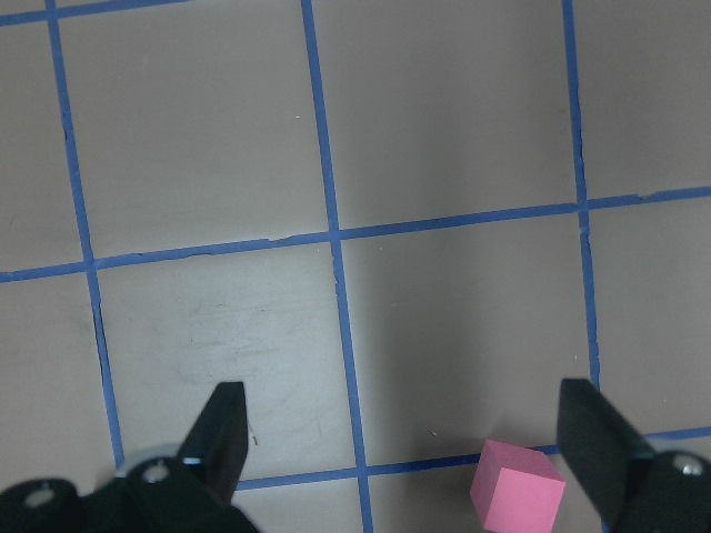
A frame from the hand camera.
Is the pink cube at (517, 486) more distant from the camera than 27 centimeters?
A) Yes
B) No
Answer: A)
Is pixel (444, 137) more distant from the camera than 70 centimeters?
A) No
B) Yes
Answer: A)
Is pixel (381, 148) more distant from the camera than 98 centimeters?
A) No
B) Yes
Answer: A)
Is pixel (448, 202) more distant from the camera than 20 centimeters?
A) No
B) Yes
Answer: B)
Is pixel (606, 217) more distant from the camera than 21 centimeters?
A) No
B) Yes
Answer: B)
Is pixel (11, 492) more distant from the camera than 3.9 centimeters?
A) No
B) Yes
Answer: B)
